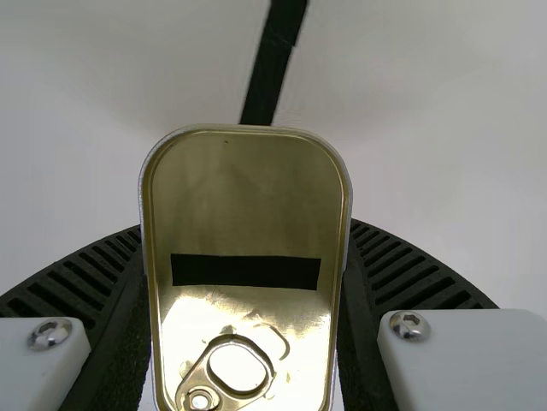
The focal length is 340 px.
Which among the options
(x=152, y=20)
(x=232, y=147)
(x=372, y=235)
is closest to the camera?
(x=232, y=147)

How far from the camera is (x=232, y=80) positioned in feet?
0.600

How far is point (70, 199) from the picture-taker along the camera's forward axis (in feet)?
0.626

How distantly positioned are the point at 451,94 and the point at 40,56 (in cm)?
22.6

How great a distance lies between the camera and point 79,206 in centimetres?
19.2

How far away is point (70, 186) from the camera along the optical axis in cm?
18.9

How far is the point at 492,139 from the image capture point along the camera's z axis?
0.660ft

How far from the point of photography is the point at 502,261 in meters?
0.220

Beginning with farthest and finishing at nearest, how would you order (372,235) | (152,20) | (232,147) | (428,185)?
1. (428,185)
2. (152,20)
3. (372,235)
4. (232,147)

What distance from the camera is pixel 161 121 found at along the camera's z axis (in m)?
0.185

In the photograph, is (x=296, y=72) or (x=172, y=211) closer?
(x=172, y=211)

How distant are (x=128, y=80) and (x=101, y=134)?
33 millimetres

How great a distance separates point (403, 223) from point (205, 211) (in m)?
0.157

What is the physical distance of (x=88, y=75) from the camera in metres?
0.177

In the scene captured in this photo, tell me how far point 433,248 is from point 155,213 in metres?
0.186

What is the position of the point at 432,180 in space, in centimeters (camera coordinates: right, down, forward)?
(9.7, -1.5, 20.4)

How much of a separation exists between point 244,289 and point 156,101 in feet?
0.436

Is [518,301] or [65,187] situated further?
[518,301]

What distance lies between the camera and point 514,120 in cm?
19.9

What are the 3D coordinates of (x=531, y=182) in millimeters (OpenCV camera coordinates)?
(162, -14, 209)

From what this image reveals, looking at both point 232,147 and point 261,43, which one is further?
point 261,43

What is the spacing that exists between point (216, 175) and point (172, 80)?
0.119 metres

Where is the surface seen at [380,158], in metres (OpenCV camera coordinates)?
(0.063, -0.027, 0.199)
